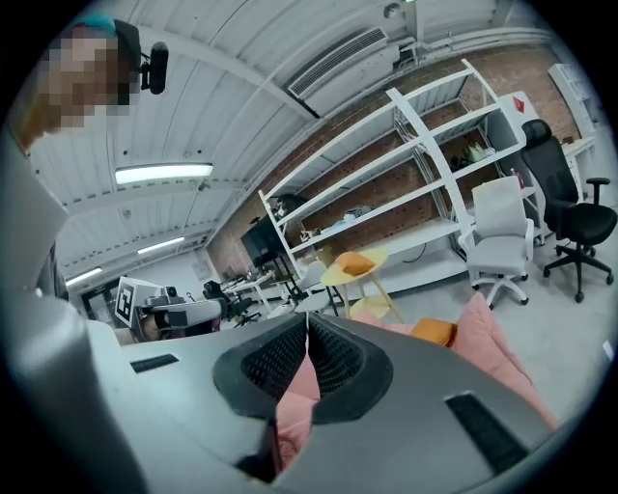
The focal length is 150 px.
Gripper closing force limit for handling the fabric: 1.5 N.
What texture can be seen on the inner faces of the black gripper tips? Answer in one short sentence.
They have a mesh-like grid of small holes or bumps.
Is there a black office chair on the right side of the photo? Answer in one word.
Yes
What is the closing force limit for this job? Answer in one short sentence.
The closing force limit is 1.5 N.
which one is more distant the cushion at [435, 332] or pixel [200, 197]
pixel [200, 197]
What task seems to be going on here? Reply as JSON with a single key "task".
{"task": "gripping a piece of pink fabric"}
